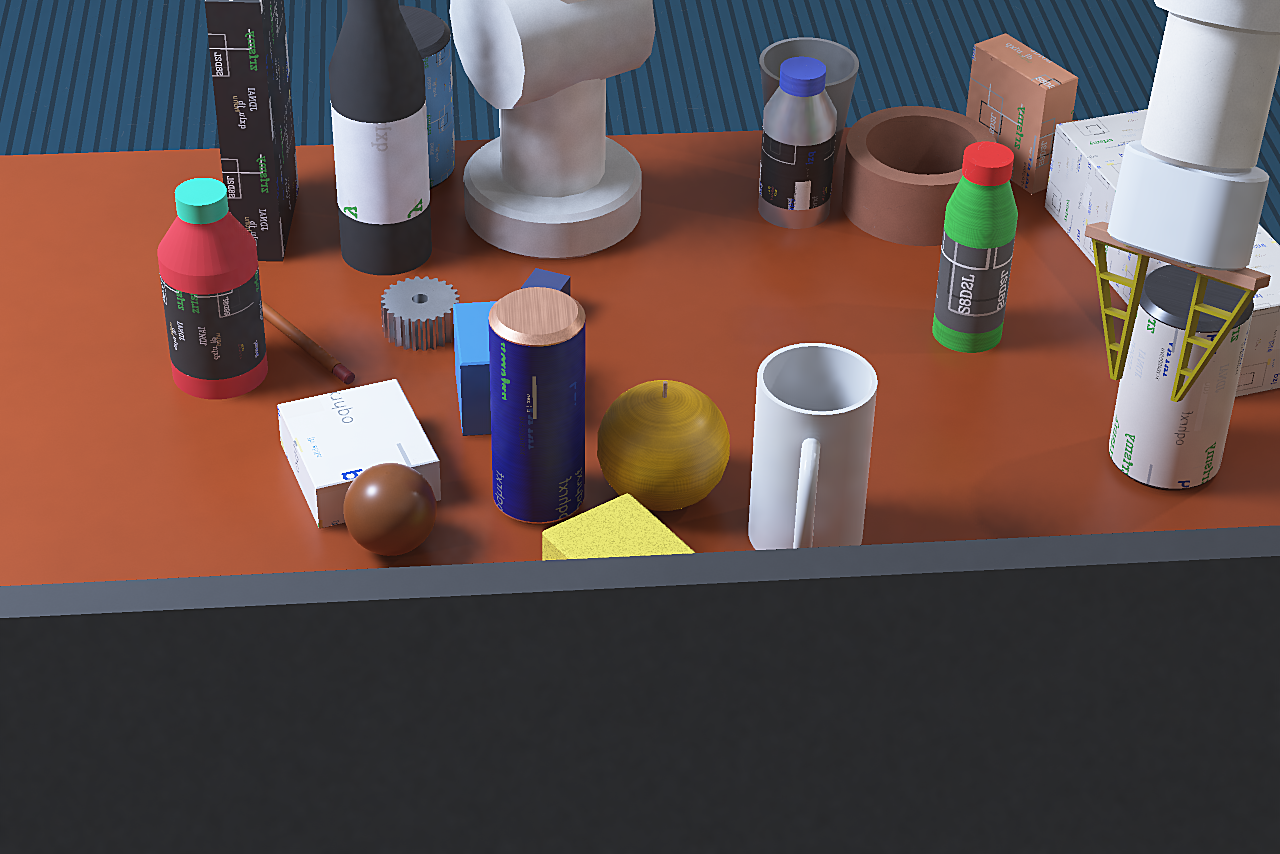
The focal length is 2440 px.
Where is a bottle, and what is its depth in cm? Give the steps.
Pixel: (211, 296)
Endpoints: (198, 178), (224, 398)
Apparent size = sqrt((224 - 198)**2 + (398 - 178)**2) = 222 px
True size ~ 13.8 cm
Depth = focal length * true size / apparent size = 2440 * 13.8 / 222 = 151.7 cm
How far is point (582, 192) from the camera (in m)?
1.608
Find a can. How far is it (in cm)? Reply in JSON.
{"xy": [1144, 407], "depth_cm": 139.9}
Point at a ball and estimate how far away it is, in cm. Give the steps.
Pixel: (390, 509)
Endpoints: (343, 509), (436, 509)
Apparent size = 436 - 343 = 93 px
True size ~ 5.1 cm
Depth = focal length * true size / apparent size = 2440 * 5.1 / 93 = 133.8 cm
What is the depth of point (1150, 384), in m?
1.388
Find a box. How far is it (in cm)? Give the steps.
Pixel: (352, 443)
Endpoints: (292, 468), (426, 436)
Apparent size = sqrt((426 - 292)**2 + (468 - 436)**2) = 138 px
True size ~ 7.9 cm
Depth = focal length * true size / apparent size = 2440 * 7.9 / 138 = 139.7 cm
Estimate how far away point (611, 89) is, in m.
3.546
